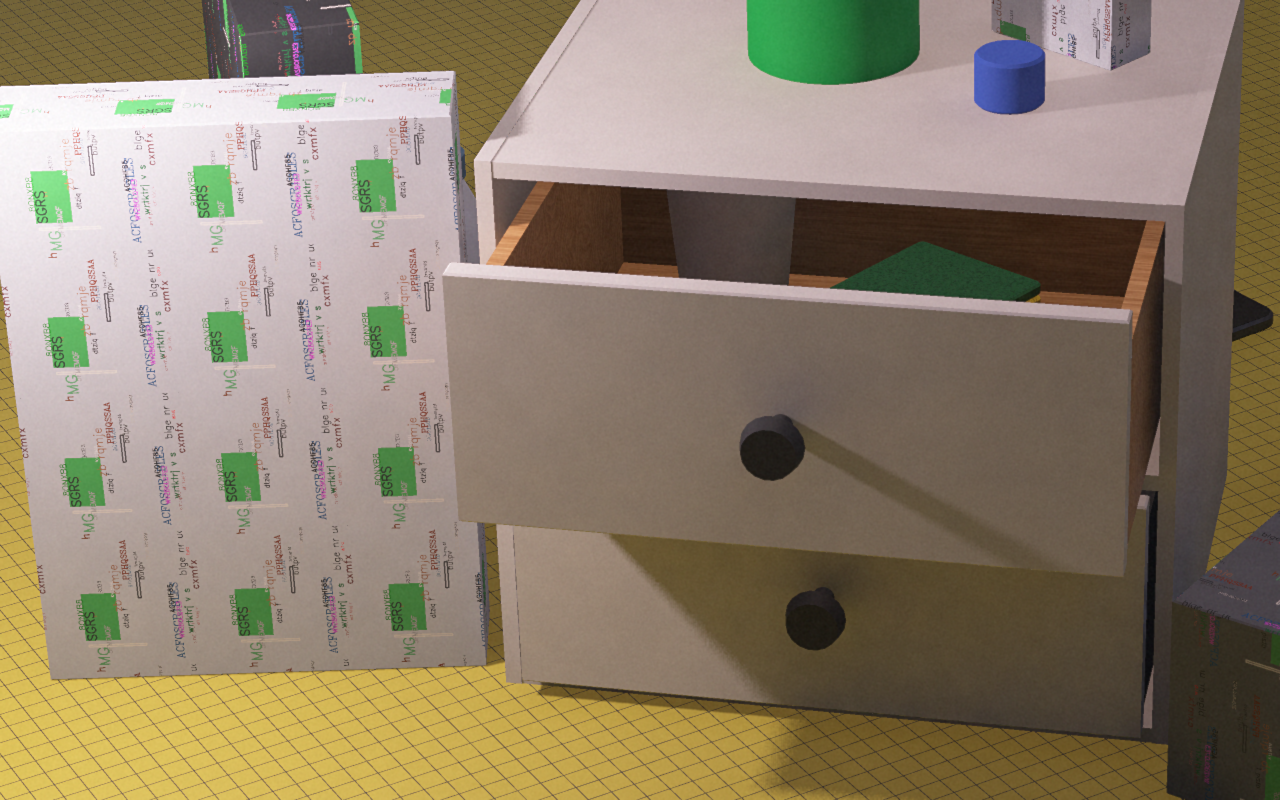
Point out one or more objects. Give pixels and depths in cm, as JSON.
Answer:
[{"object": "box", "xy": [240, 373], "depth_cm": 178.6}]

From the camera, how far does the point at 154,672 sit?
1.860 m

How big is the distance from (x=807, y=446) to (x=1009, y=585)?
154 mm

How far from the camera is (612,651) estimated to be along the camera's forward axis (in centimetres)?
180.9

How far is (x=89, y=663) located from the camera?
6.095ft

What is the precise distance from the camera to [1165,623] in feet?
5.731

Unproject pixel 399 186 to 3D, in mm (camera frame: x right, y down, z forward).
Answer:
(-108, -96, 1743)

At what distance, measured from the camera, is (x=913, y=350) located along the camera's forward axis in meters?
1.607

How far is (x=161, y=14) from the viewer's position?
2627 mm

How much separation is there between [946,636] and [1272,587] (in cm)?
15.3

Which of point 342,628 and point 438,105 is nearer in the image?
point 438,105

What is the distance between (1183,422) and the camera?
1.726 metres

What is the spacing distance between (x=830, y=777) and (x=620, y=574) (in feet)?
0.441

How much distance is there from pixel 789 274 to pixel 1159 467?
0.768 ft

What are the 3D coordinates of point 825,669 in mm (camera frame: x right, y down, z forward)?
(85, 124, 1787)

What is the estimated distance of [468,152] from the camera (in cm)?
240.2
